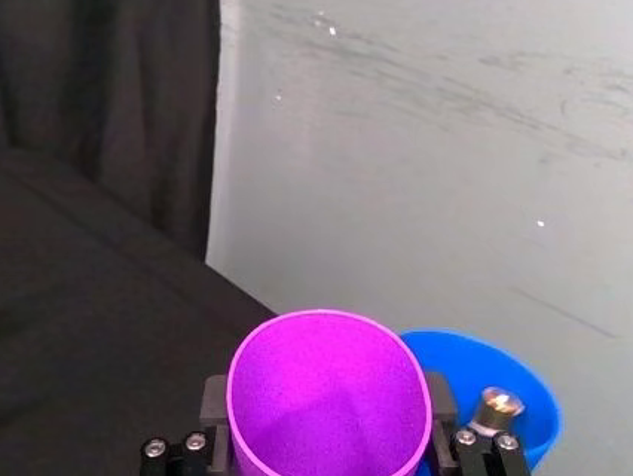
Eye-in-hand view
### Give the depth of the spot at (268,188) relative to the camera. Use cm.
approx. 92.9 cm

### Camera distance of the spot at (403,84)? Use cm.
approx. 70.4 cm

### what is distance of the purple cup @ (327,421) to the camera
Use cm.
approx. 17.7 cm

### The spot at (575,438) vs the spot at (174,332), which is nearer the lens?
the spot at (174,332)

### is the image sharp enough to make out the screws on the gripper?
Yes, the screw heads are visible, though the image is a bit soft overall.

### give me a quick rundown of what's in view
A purple cup sits between the gripper fingers at the bottom of the frame, with a blue cup just behind it to the right that has a shiny metallic object showing in it. The background is a scuffed light grey surface on the right and black fabric on the left.

